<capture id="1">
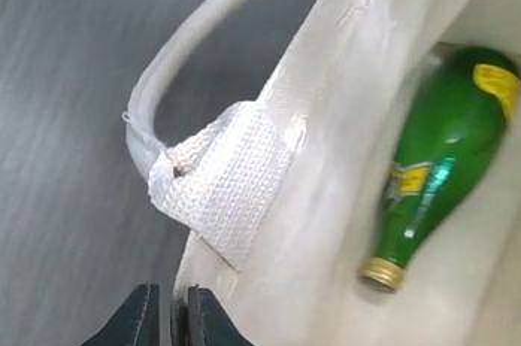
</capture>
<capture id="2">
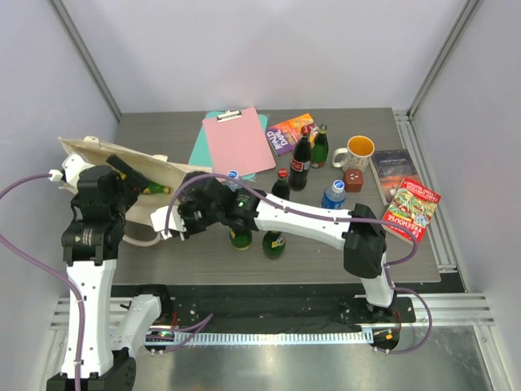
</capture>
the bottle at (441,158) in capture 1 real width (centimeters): 5.9
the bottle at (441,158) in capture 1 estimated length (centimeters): 19.1
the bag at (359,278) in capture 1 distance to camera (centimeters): 41.1
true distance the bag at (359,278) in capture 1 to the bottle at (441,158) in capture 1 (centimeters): 9.9
